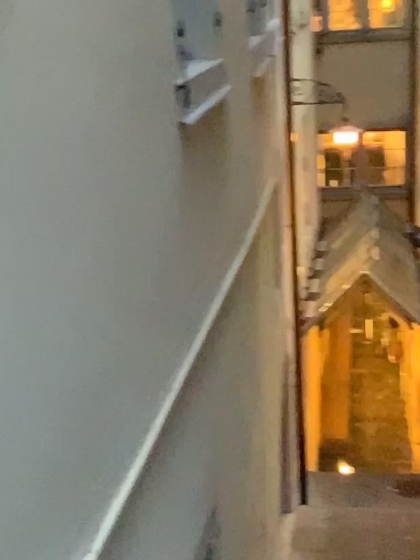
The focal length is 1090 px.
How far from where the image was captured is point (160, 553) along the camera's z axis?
3.76 metres

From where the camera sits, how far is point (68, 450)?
8.88ft

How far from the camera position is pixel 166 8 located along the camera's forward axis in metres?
4.21

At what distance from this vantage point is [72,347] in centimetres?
274

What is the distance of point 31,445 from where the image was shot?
2.41m

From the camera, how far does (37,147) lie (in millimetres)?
2427

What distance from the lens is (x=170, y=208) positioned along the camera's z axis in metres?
4.19
